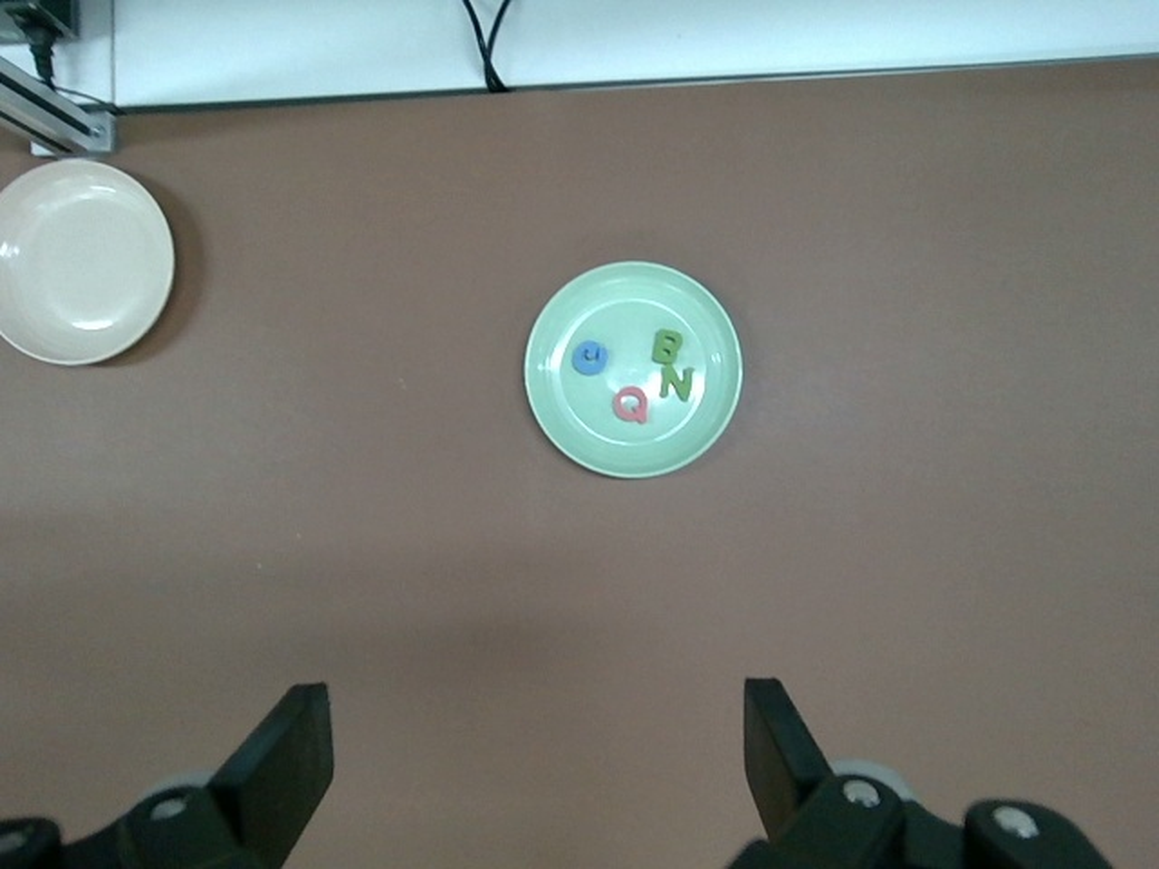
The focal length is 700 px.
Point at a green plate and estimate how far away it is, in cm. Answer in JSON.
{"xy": [634, 348], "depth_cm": 66.0}
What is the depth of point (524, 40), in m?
0.679
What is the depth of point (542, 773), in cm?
65.2
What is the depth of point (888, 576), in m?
0.642
